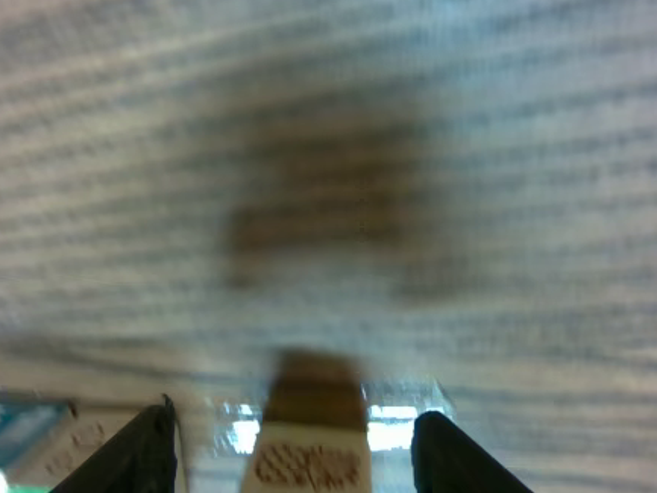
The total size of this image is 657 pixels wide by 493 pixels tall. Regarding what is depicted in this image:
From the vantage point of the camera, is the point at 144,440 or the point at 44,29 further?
the point at 44,29

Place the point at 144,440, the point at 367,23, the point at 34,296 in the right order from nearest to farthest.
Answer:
1. the point at 144,440
2. the point at 367,23
3. the point at 34,296

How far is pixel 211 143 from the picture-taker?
116 mm

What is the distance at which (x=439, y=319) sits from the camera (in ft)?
0.40

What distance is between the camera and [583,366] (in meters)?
0.12

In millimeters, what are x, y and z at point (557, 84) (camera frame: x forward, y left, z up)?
(108, -49, 35)

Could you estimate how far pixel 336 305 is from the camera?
0.404ft

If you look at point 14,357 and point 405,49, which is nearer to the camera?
point 405,49

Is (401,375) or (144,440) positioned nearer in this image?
(144,440)

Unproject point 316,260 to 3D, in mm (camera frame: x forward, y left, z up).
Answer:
(121, 3, -3)

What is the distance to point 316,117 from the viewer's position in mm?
113

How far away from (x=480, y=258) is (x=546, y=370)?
3.4 cm

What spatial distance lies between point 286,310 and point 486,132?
0.06 metres

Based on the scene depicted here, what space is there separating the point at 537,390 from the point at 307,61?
3.82 inches

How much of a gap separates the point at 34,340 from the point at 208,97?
83 millimetres

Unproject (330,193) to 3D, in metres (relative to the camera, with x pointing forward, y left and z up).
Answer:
(0.117, 0.000, 0.012)

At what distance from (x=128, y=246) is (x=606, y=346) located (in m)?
0.12

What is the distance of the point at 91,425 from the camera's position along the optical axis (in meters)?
0.13

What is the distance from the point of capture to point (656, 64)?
4.15 inches

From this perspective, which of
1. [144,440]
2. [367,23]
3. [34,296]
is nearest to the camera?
[144,440]

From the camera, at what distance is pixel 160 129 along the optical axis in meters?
0.12

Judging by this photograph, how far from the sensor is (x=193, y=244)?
122 mm

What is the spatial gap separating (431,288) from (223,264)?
0.169 feet
